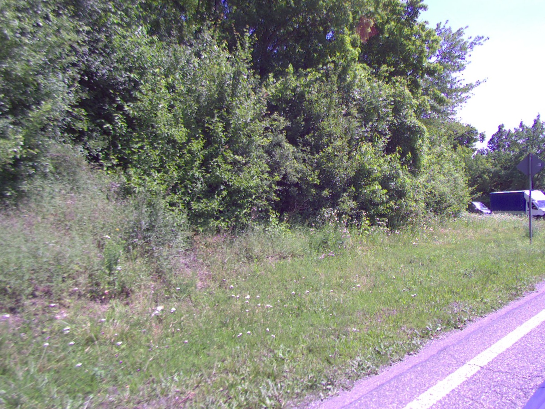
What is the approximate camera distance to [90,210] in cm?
557

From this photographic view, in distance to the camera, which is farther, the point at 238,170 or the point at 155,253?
the point at 238,170

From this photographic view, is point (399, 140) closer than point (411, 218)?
No

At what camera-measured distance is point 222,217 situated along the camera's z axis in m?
6.79

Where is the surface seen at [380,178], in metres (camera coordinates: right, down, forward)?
(3.45, -0.79, 11.05)

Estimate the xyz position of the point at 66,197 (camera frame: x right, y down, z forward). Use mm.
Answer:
(-3293, -109, 5673)

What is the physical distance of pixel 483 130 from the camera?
71104 millimetres

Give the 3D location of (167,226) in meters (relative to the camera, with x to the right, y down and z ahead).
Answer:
(-1.84, 0.36, 6.19)

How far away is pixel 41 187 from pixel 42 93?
1.32m

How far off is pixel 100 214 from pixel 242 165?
9.80ft

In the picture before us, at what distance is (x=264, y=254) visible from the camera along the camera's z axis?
23.3 feet

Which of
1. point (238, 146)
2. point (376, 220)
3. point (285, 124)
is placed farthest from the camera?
point (376, 220)

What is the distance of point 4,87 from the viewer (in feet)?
17.3

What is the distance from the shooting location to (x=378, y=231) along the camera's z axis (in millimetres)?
9385

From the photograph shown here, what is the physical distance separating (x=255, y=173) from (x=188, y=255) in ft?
7.25

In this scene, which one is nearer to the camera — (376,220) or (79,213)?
(79,213)

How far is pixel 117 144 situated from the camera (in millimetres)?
7471

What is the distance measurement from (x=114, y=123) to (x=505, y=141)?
79911 mm

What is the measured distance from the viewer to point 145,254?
18.3ft

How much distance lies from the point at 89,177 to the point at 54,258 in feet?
6.62

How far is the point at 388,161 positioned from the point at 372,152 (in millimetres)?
3025

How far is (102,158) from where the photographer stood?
7544mm

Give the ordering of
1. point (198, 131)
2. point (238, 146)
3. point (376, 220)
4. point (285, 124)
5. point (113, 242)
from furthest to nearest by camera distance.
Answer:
1. point (376, 220)
2. point (285, 124)
3. point (238, 146)
4. point (198, 131)
5. point (113, 242)
